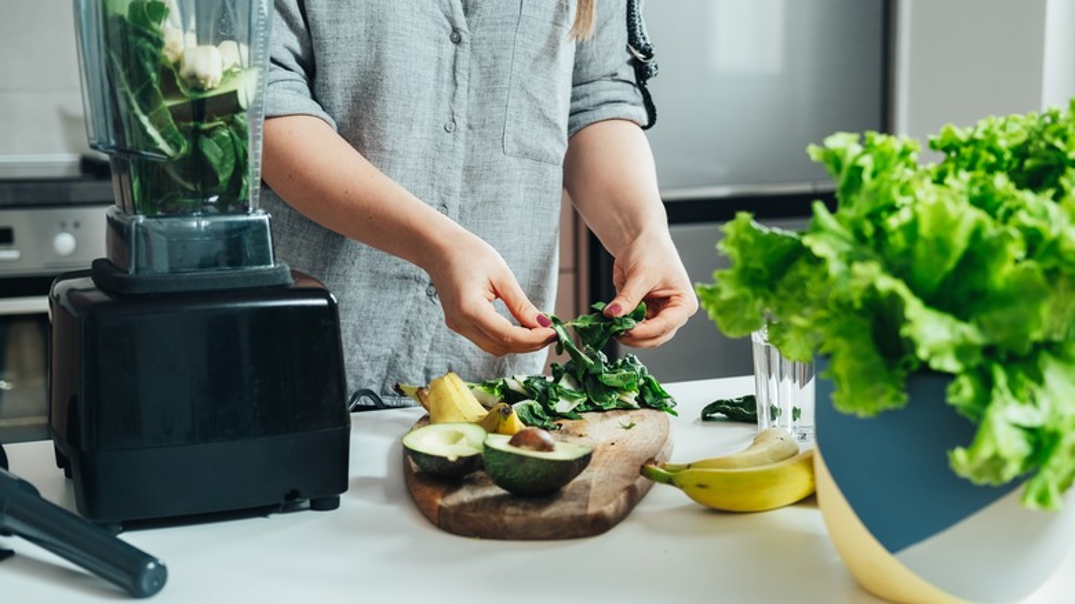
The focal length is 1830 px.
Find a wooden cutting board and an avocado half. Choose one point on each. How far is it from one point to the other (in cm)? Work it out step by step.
Wooden cutting board: at (561, 506), depth: about 152.3 cm
Avocado half: at (534, 465), depth: about 151.2 cm
Gap in the image plane: about 4.2 cm
Depth gap = 152.3 - 151.2 = 1.1 cm
Distance = sqrt(gap in the image plane^2 + depth gap^2) = sqrt(4.2^2 + 1.1^2) = 4.3 cm
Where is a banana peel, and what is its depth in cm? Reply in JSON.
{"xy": [461, 404], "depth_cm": 176.7}
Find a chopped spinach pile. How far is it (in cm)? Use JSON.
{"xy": [582, 375], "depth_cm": 183.8}
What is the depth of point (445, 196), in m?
2.26
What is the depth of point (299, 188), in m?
2.01
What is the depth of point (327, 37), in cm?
214.0
